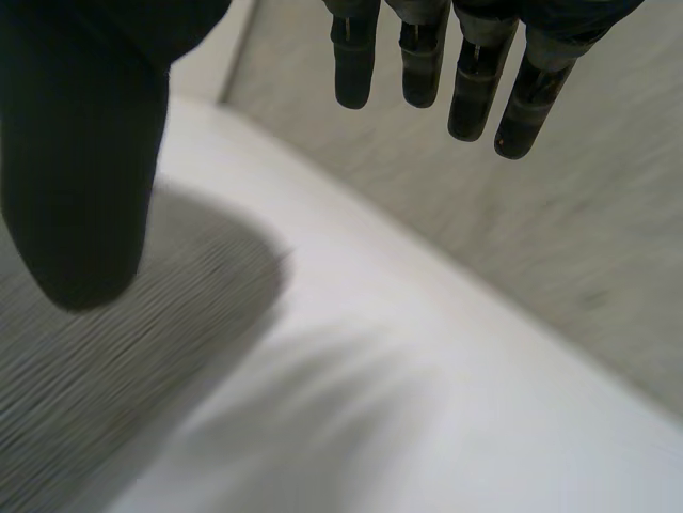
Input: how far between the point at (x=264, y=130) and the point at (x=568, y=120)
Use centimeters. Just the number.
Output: 54.3
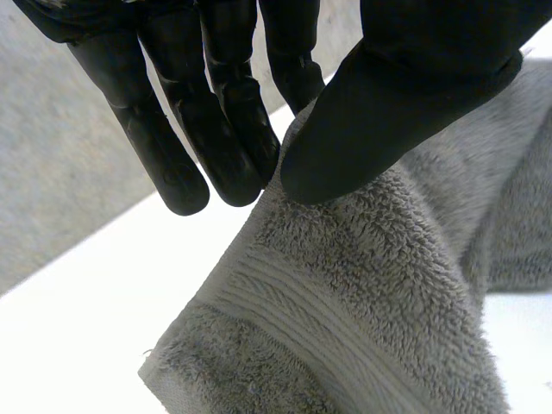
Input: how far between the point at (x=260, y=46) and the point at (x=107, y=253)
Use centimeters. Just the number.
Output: 48.6
